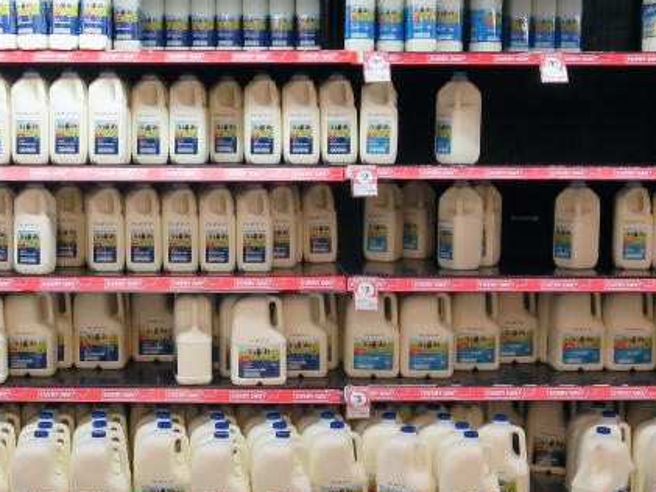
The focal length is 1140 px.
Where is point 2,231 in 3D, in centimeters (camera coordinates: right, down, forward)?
(-99, -5, 341)

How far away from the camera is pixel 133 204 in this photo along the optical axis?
135 inches

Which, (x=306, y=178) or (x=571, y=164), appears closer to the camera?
(x=306, y=178)

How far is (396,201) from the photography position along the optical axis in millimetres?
3718

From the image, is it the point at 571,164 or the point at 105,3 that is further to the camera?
the point at 571,164

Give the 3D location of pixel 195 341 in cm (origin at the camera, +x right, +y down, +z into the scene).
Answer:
(-40, 29, 339)

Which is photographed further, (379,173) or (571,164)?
(571,164)

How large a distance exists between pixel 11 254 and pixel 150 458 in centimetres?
76

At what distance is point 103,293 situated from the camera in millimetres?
3560

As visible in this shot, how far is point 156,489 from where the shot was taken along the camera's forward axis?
3279 millimetres

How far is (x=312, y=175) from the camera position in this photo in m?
3.23

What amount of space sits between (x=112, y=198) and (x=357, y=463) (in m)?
1.08

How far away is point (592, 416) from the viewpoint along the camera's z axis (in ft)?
11.7

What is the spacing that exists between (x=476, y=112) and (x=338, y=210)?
0.67 metres

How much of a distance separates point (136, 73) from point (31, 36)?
589 mm

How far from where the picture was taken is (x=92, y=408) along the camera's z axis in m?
3.63

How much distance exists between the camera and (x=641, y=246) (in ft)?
11.9

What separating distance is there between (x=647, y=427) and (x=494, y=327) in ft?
1.79

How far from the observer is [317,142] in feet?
11.2

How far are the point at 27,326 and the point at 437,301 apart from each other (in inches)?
49.6

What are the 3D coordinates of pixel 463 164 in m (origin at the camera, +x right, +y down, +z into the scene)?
(0.41, -0.25, 3.50)
